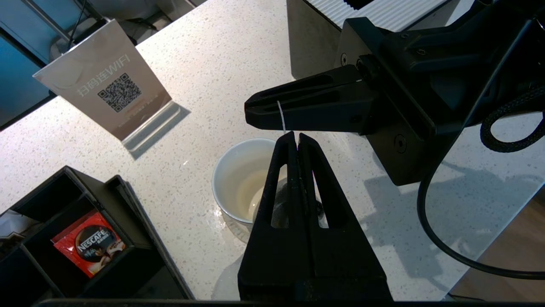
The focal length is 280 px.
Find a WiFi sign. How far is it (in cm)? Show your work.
Position in the image: (111, 94)
Edge pixels: (81, 111), (147, 63)
Size in pixels = √((147 − 81)² + (111 − 63)²) = 82 px
Actual size ≈ 9.8 cm
Depth = focal length × actual size / size in pixels = 280 × 9.8 / 82 = 33.5 cm
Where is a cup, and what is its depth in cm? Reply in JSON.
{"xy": [238, 187], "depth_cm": 32.2}
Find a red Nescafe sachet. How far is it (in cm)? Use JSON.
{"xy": [91, 245], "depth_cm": 31.3}
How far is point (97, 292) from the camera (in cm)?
29.2
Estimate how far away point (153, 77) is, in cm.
38.1
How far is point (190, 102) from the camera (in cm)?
43.8
